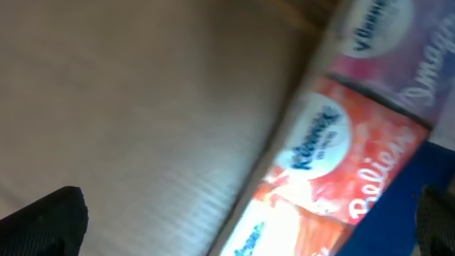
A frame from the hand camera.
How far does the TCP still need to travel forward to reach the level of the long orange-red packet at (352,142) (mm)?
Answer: Something like 45mm.
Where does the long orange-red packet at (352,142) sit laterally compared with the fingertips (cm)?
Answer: Should be 4.9cm right.
